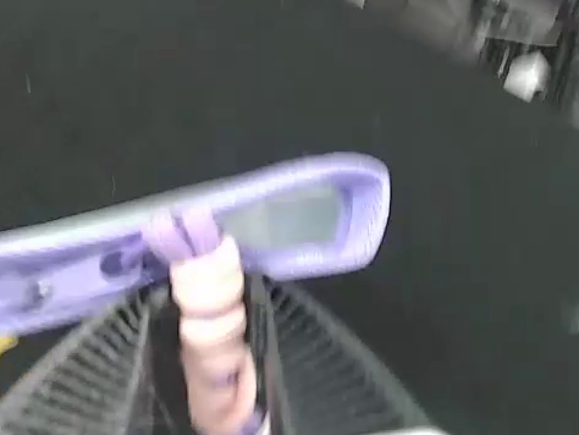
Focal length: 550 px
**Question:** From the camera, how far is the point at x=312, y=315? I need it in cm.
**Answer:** 11.3

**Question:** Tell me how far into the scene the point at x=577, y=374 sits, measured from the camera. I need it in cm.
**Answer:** 36.8

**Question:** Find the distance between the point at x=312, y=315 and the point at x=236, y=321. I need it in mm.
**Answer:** 19

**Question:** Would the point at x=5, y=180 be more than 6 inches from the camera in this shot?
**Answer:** Yes.

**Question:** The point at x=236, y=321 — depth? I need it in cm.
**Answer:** 12.1

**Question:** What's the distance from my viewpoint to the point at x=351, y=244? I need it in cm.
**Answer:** 15.3

